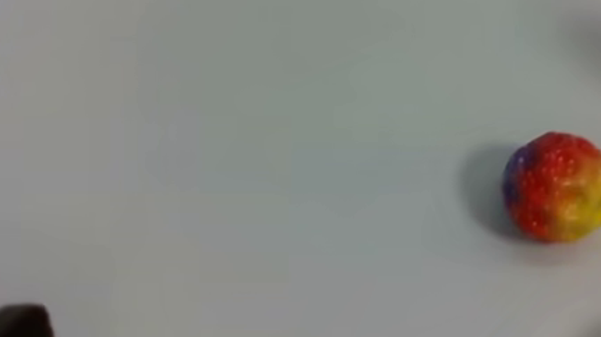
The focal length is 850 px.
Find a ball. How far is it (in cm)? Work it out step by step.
Location: (558, 185)
Edge pixels: (548, 132), (566, 241)
Apparent span = sqrt((566 - 548)**2 + (241 - 132)**2) = 110 px
Actual span ~ 6.3 cm
Distance from the camera = focal length * actual span / apparent span = 850 * 6.3 / 110 = 48.7 cm
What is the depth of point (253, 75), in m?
0.601
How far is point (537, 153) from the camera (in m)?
0.492
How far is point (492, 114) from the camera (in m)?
0.580
